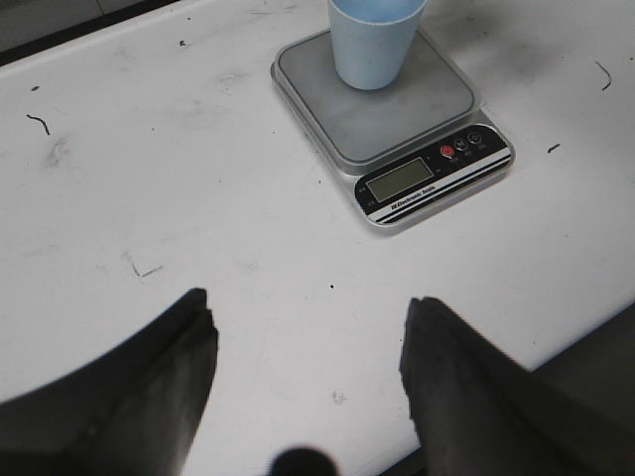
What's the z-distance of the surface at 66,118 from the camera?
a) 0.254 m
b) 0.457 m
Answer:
b)
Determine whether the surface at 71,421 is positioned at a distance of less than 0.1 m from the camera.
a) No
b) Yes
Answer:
b)
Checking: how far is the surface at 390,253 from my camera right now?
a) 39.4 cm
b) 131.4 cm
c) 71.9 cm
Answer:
a)
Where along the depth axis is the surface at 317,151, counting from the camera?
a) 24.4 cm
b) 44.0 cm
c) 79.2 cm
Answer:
b)
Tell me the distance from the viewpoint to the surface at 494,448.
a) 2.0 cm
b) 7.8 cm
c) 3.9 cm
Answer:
b)
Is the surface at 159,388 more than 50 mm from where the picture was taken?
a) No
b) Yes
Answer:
b)
